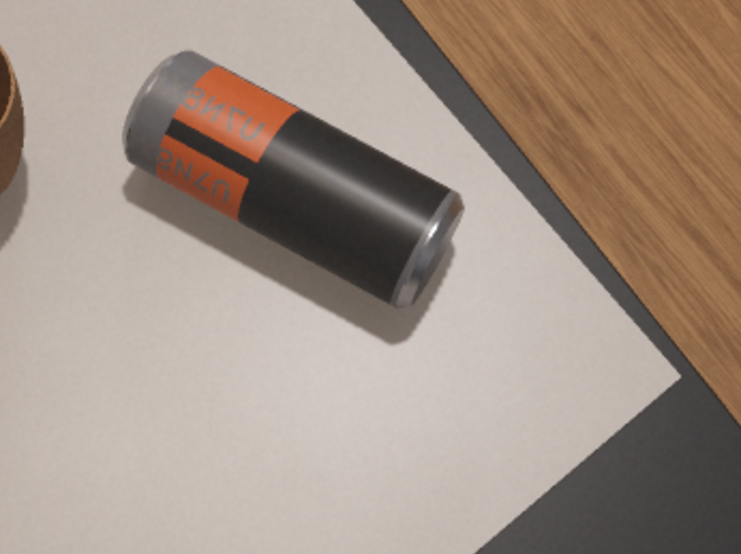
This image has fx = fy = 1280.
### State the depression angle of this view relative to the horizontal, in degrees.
71

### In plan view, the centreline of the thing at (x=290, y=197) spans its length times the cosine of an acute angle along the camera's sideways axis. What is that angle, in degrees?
29

